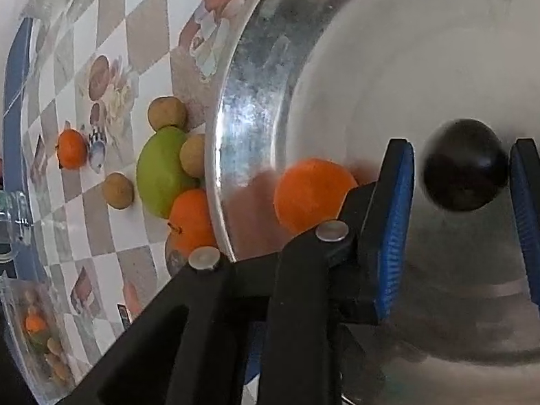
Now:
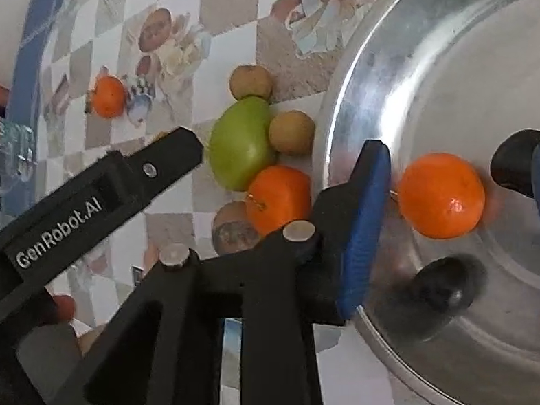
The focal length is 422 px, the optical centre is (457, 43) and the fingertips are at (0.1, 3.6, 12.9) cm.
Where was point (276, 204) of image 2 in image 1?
[188, 227]
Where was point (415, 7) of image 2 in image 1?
[275, 12]
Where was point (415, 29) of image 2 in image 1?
[279, 35]
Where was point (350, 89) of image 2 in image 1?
[227, 107]
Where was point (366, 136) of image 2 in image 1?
[251, 150]
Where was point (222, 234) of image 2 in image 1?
[173, 261]
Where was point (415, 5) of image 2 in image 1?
[274, 10]
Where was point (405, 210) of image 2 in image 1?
[283, 221]
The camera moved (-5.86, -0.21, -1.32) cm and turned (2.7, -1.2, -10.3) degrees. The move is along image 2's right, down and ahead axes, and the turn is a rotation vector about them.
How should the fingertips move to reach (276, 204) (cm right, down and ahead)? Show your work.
Match in image 1: (188, 227)
Lens distortion: too large to triangulate
Depth ≈ 17.5 cm
Right of the camera ≈ -8.5 cm
Down from the camera ≈ 7.5 cm
From the fingertips = (right, down, depth) - fingertips = (-8.5, 7.5, 17.5) - (0.1, 3.6, 12.9) = (-8.6, 3.9, 4.6) cm
Between the fingers? no
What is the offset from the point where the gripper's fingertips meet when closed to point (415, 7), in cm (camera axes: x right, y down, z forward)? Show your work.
Match in image 1: (275, 12)
Lens distortion: too large to triangulate
Depth ≈ 19.7 cm
Right of the camera = (x - centre x) * depth / focal length = (415 - 457) * 19.7 / 422 = -2.0 cm
Down from the camera = (y - centre y) * depth / focal length = (7 - 43) * 19.7 / 422 = -1.7 cm
From the fingertips = (right, down, depth) - fingertips = (-2.0, -1.7, 19.7) - (0.1, 3.6, 12.9) = (-2.1, -5.3, 6.8) cm
Between the fingers? no
